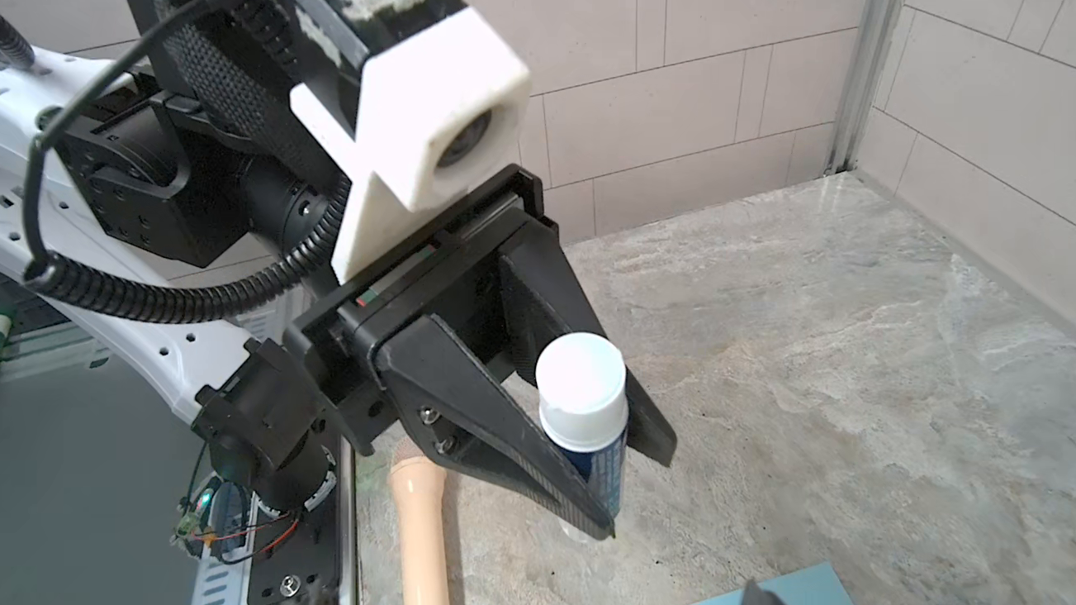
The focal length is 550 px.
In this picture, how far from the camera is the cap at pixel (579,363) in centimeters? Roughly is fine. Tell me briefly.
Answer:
Somewhere near 15 cm.
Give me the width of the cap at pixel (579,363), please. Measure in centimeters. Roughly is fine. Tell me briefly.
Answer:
Around 2 cm across.
